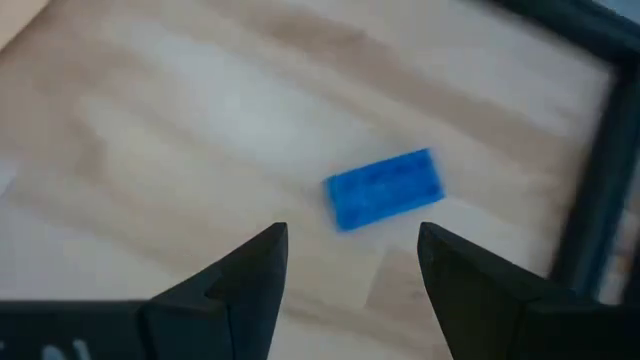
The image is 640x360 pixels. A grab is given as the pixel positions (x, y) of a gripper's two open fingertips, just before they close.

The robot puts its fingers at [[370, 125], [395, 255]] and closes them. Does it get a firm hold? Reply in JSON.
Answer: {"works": true}

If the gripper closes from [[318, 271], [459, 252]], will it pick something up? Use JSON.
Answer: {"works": false, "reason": "misses"}

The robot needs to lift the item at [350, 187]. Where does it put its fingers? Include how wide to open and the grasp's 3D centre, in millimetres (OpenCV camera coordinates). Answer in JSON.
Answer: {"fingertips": [[368, 147], [395, 231]], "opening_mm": 54, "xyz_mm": [35, 4, 199]}

